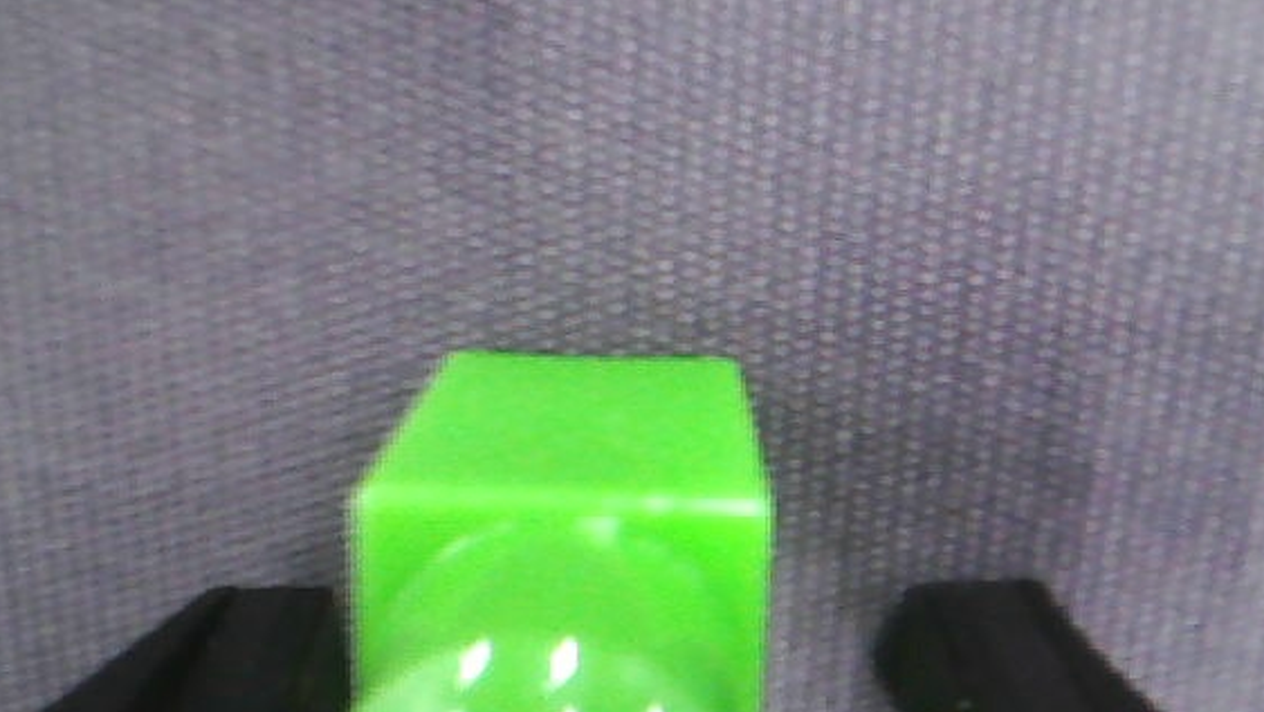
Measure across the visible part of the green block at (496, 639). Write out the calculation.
True size ≈ 3.2 cm
Endpoints: (351, 630), (764, 658)
Size in pixels = sqrt((764 - 351)^2 + (658 - 630)^2) = 414 px
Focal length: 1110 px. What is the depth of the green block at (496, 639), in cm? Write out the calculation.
Depth = focal length * true size / size in pixels = 1110 * 3.2 / 414 = 8.6 cm
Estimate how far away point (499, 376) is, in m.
0.107
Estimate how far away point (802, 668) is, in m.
0.121
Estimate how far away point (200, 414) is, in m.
0.117
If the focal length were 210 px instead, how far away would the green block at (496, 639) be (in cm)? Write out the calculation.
Depth = focal length * true size / size in pixels = 210 * 3.2 / 414 = 1.6 cm
